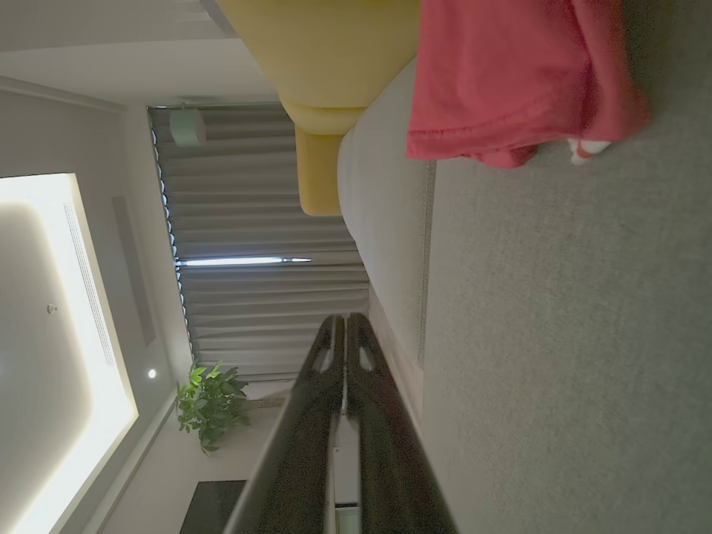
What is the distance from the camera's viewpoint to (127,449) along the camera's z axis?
3051mm

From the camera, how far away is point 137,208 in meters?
3.527

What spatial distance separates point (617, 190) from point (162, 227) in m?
4.031

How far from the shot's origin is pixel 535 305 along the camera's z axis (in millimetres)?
190

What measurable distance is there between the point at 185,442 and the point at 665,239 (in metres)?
3.957

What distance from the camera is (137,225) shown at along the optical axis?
3.565 m

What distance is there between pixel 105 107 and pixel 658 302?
12.647 ft

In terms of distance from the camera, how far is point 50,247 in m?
2.572

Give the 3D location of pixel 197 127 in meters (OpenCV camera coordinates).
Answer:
(-1.265, -1.109, 2.947)

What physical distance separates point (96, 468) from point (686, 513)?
11.783ft

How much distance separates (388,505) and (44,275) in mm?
3340

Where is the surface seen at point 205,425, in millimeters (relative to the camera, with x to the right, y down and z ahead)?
(-1400, 1468, 3221)

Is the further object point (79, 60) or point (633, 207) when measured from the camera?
point (79, 60)

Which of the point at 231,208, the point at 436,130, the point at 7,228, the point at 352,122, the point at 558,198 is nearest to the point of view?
the point at 558,198

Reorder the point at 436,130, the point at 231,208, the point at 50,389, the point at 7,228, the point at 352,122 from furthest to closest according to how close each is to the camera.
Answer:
the point at 231,208, the point at 50,389, the point at 7,228, the point at 352,122, the point at 436,130

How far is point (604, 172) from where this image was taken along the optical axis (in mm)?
148

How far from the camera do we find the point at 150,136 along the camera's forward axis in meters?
3.378

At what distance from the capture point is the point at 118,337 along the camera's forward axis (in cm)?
313.6

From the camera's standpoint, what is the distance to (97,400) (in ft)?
9.660

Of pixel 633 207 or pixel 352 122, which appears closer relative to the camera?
pixel 633 207

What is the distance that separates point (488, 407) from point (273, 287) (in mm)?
3798

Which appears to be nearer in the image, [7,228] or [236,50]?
[236,50]

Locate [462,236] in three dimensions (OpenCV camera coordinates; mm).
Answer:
(82, -23, 289)
